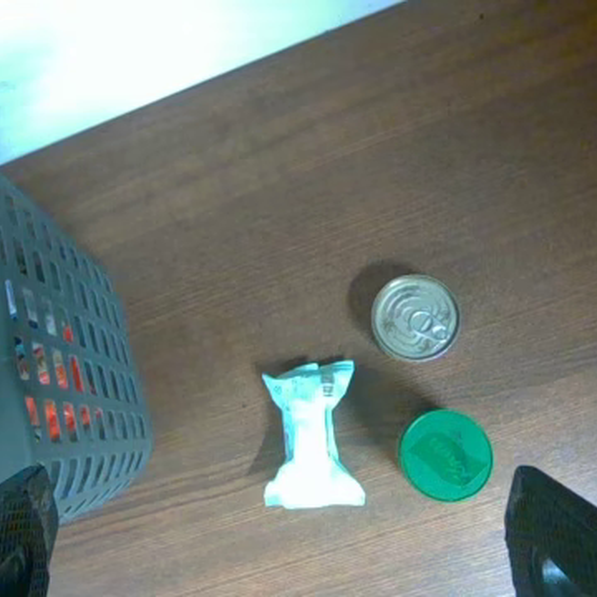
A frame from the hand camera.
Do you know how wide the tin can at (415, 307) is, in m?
0.073 m wide.

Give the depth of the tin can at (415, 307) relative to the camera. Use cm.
About 46.7 cm.

